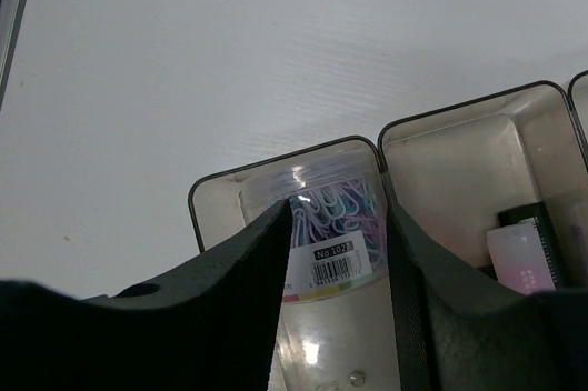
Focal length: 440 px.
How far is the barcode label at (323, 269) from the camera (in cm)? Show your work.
Actual size ≈ 1.8 cm
Edges: (317, 243), (329, 288)
Apparent size = √((329 - 317)² + (288 - 243)²) = 47 px
Depth = focal length × actual size / apparent size = 440 × 1.8 / 47 = 16.9 cm
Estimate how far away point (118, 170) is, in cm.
23.6
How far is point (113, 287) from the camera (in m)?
0.230
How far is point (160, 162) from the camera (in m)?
0.235
